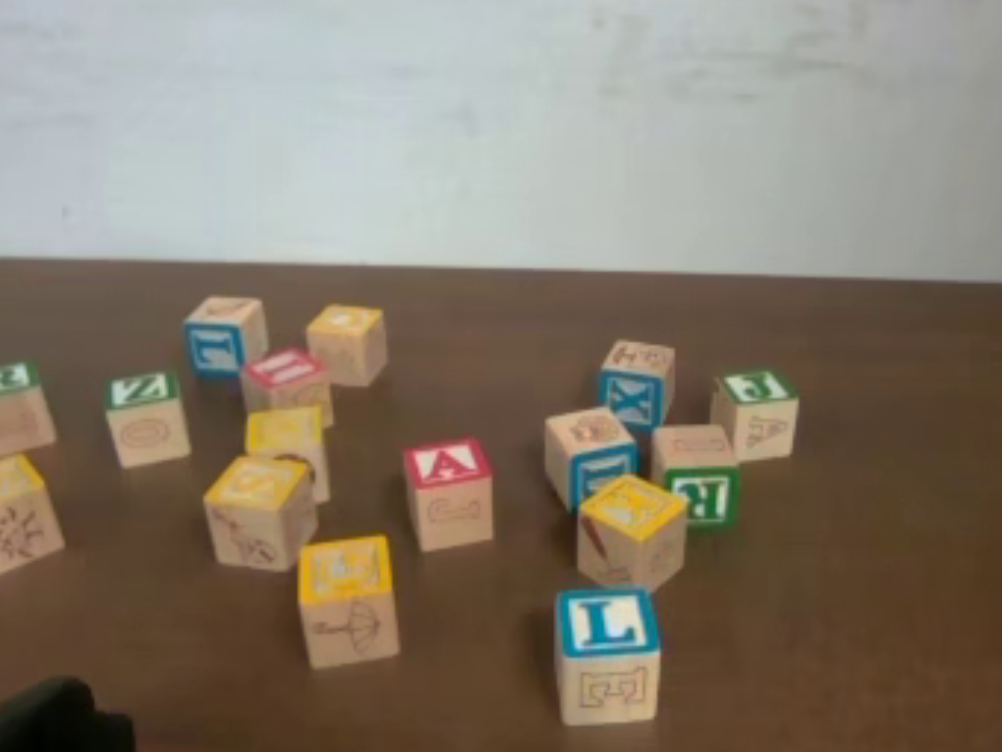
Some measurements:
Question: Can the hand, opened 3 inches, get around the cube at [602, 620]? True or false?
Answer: True

